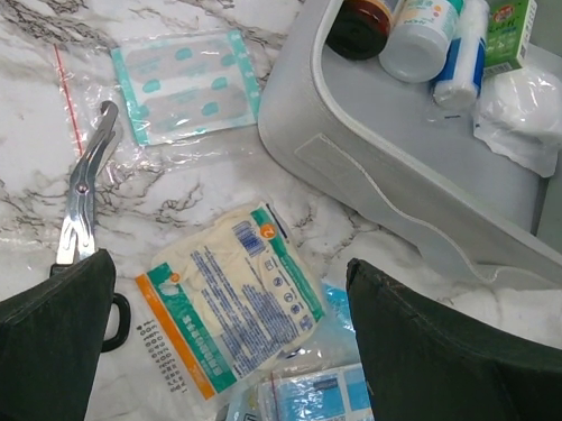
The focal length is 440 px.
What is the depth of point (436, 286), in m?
0.32
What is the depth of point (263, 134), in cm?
28.7
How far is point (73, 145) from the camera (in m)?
0.26
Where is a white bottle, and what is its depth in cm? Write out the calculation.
Position in the image: (414, 53)
Edges: (404, 5), (454, 28)
Apparent size = √((454 − 404)² + (28 − 5)²) = 55 px
Physical size ≈ 3.8 cm
Distance from the camera = focal length × physical size ÷ apparent size = 440 × 3.8 ÷ 55 = 30.4 cm
